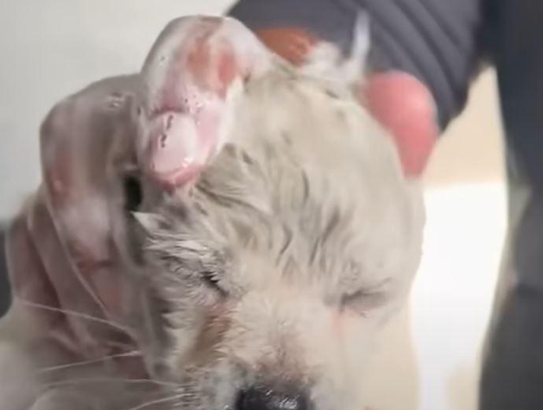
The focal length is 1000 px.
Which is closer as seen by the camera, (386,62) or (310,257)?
(310,257)

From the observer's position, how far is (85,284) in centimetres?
27

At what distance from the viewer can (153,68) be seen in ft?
0.76

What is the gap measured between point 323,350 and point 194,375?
0.03 metres

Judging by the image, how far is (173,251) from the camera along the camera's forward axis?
225 mm

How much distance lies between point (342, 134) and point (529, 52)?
25 cm

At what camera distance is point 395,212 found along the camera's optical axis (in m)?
0.23

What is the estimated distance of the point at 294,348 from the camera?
0.22 metres

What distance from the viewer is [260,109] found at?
229 mm

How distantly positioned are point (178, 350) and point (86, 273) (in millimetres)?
45

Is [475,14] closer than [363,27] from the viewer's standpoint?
No

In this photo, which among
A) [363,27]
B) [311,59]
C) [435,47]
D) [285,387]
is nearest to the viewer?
[285,387]

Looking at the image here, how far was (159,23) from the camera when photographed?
0.66 m

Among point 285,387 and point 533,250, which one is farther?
point 533,250

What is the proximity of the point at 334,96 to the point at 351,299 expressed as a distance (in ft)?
0.16

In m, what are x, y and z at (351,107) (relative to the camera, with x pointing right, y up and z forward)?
(0.02, 0.02, 0.24)

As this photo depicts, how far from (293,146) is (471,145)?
0.25 meters

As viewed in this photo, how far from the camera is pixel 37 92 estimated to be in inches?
27.1

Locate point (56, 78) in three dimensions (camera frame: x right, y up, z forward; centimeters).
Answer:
(-15, 9, 68)

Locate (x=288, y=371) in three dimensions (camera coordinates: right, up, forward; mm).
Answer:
(4, -36, 215)

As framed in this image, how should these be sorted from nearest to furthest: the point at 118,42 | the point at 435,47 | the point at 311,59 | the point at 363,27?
the point at 311,59
the point at 363,27
the point at 435,47
the point at 118,42

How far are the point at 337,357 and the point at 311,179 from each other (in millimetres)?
42

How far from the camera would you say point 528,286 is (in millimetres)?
483
